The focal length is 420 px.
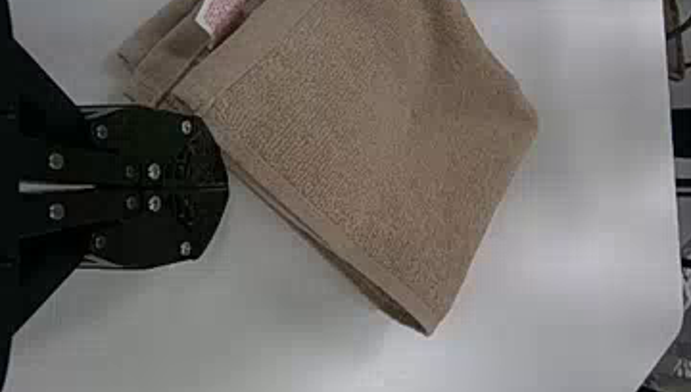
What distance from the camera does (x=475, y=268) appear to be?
1.091 ft

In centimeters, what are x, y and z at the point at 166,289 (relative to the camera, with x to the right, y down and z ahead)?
(-8.4, 4.3, 20.0)

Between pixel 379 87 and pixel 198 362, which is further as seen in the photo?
pixel 379 87

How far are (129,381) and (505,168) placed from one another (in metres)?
0.268

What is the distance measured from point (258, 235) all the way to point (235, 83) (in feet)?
0.259

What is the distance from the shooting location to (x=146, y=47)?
7.42 inches

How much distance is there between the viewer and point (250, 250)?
224 mm

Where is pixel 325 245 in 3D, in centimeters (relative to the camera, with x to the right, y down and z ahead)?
(-1.1, 2.7, 23.5)

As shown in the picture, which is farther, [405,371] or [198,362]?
[405,371]

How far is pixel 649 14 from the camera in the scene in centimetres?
54.8

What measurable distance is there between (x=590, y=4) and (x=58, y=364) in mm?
552

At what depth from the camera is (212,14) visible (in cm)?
19.7

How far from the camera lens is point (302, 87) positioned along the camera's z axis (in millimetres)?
223

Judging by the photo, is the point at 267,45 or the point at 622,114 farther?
the point at 622,114

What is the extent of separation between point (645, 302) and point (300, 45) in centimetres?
59.1

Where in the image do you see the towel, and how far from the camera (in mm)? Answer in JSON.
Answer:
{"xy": [386, 120], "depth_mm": 257}

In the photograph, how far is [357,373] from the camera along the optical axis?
267mm

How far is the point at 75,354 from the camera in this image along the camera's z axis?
0.180m
